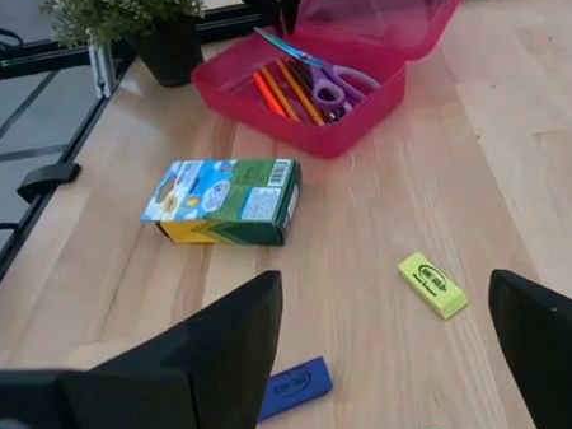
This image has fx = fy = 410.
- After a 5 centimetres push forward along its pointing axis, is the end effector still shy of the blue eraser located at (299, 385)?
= Yes
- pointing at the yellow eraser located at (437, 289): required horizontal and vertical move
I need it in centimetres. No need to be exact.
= right: 5, then down: 9
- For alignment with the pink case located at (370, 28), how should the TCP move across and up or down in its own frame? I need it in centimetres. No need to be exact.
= right: 2, then up: 9
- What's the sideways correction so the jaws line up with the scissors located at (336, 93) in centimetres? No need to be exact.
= left: 2
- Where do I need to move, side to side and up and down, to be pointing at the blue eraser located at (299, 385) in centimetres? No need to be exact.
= left: 4, then down: 12
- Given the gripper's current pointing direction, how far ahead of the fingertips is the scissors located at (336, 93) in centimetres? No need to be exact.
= 34
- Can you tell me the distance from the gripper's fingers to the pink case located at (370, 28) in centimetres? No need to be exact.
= 41
